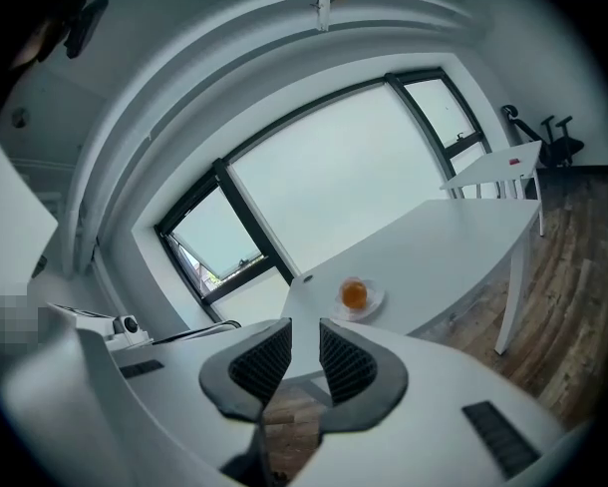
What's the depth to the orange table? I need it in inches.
Not in view
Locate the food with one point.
[354, 294]
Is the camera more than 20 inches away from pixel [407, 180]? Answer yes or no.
Yes
